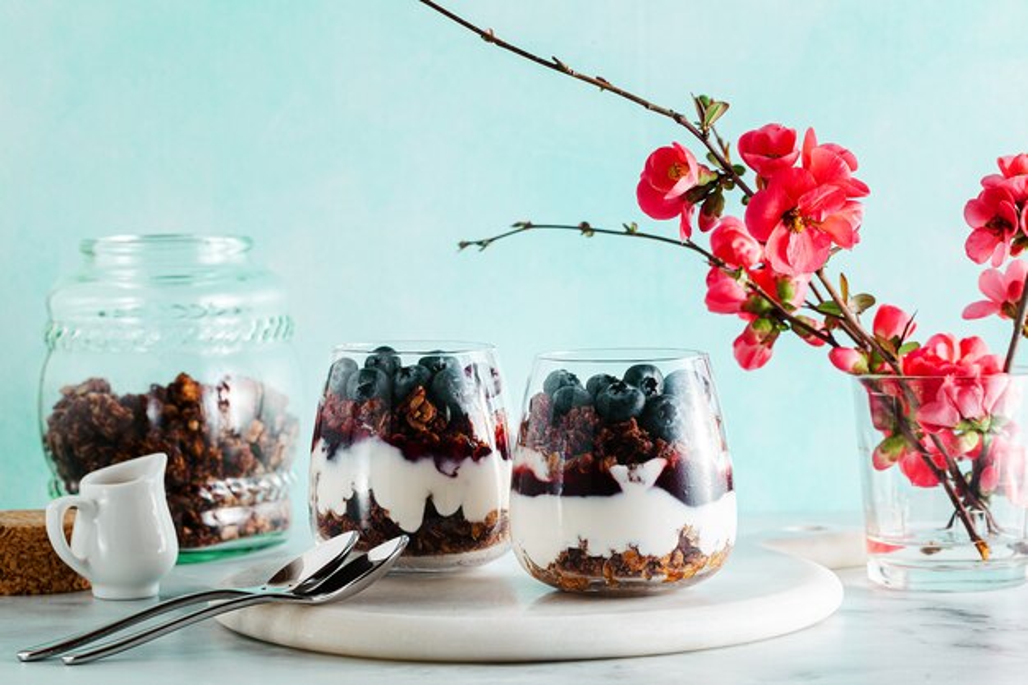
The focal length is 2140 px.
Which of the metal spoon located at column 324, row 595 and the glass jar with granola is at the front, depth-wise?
metal spoon

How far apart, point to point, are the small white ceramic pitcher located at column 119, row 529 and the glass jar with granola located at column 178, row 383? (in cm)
11.6

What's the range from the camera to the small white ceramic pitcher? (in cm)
87.1

